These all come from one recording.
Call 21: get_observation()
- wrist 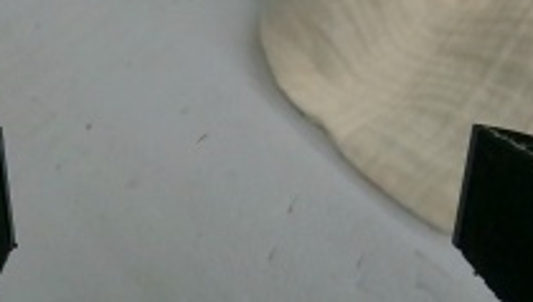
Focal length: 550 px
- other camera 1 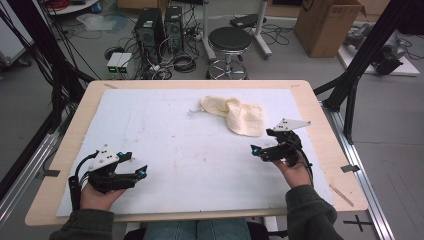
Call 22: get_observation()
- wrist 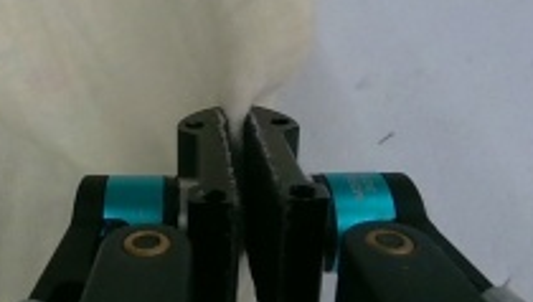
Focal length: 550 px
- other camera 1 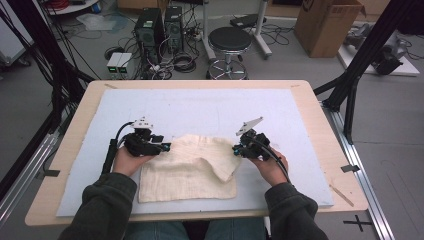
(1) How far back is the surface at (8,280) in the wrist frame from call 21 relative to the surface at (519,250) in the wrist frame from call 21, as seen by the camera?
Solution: 73 millimetres
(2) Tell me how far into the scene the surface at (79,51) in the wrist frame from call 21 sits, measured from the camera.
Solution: 226 millimetres
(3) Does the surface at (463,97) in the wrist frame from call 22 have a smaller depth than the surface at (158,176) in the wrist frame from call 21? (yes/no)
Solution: Yes
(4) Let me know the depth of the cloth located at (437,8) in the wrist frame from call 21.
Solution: 239 millimetres
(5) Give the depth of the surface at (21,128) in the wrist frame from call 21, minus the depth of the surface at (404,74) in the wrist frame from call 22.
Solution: 53 millimetres
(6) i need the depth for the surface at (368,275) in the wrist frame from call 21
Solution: 183 millimetres
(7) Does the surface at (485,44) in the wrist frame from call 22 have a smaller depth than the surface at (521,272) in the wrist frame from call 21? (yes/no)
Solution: No
